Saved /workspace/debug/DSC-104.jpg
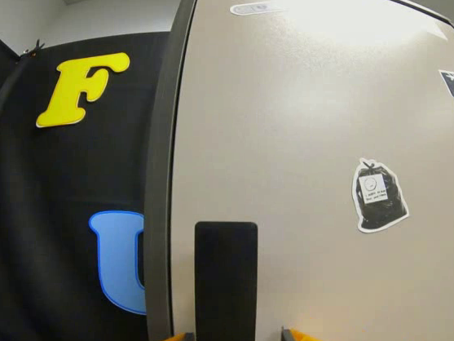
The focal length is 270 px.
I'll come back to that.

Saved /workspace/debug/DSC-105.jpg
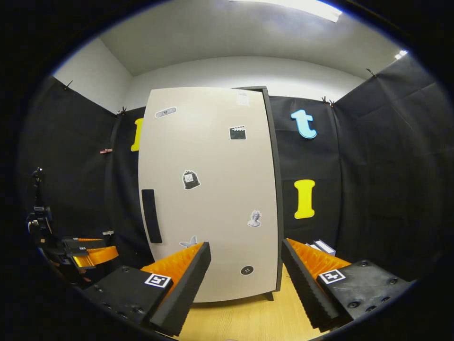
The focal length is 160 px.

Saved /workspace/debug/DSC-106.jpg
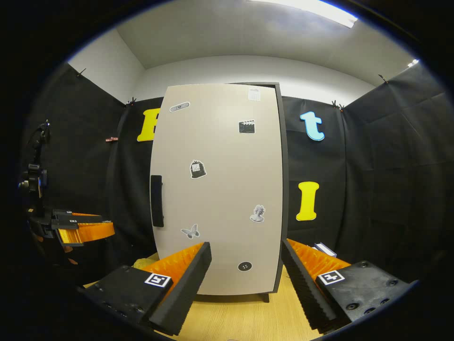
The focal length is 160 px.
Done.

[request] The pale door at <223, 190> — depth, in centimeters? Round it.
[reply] about 32 centimeters
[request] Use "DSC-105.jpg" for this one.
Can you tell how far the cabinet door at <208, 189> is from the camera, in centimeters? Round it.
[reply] about 34 centimeters
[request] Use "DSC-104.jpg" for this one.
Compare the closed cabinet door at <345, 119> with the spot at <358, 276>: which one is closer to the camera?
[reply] the spot at <358, 276>
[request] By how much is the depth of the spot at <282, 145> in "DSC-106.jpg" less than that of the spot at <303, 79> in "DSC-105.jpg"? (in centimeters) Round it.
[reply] 77 centimeters
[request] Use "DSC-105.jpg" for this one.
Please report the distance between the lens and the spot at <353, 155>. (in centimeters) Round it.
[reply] about 70 centimeters
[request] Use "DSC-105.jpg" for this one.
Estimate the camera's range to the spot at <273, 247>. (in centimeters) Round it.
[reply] about 33 centimeters
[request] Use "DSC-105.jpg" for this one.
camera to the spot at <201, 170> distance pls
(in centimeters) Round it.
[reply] about 34 centimeters
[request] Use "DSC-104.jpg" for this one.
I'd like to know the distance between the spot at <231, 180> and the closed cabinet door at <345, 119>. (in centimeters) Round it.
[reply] about 9 centimeters
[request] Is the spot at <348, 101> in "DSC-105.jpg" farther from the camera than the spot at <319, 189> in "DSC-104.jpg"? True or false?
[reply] true
